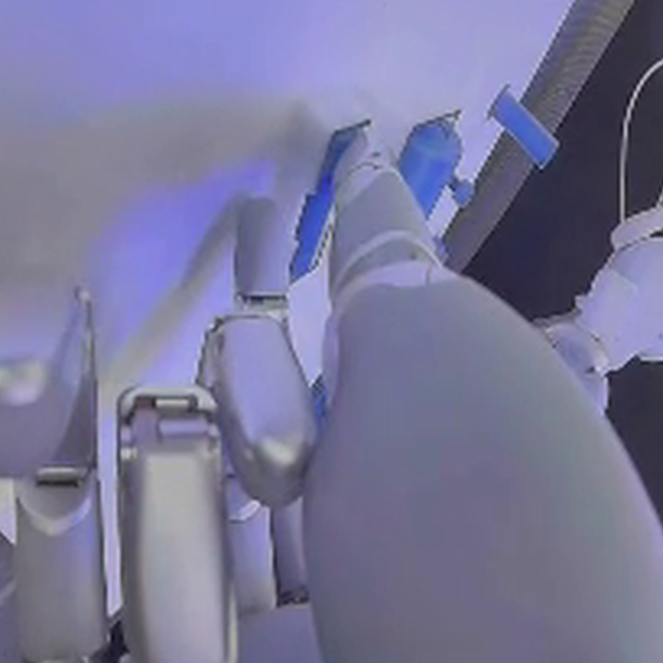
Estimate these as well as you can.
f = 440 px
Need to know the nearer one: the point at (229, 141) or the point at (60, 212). point at (60, 212)
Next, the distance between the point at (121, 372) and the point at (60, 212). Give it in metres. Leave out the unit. 0.057
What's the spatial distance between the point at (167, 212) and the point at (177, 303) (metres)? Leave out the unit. 0.032
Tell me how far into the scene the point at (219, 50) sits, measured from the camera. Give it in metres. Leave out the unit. 0.083
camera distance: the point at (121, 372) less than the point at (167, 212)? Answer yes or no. no
